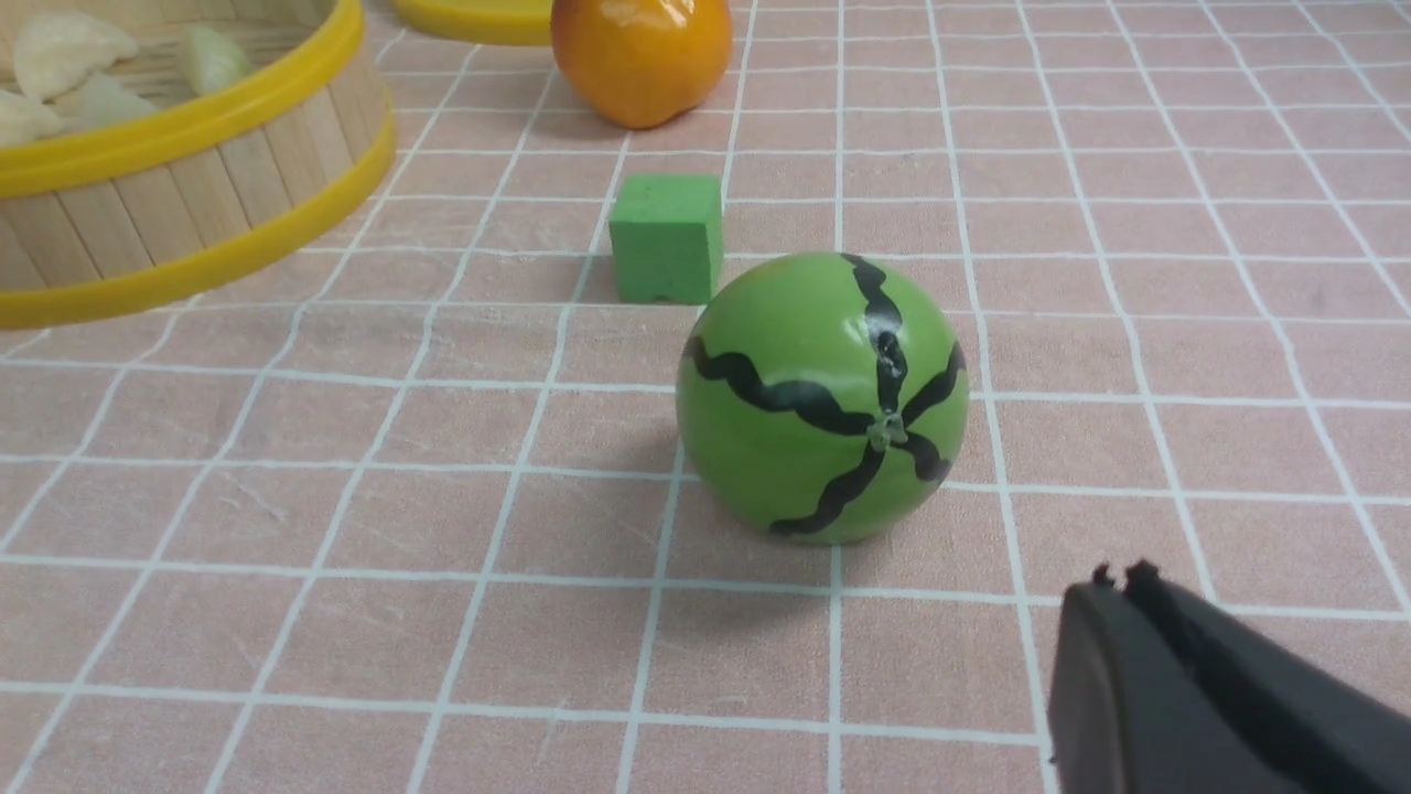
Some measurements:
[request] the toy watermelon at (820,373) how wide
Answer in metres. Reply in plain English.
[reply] The width of the toy watermelon at (820,373) is 0.074 metres.
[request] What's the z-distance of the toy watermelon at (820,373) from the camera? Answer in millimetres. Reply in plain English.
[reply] Relative to the camera, the toy watermelon at (820,373) sits at a depth of 231 millimetres.
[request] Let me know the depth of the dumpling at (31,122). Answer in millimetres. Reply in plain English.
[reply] The distance between the lens and the dumpling at (31,122) is 437 millimetres.
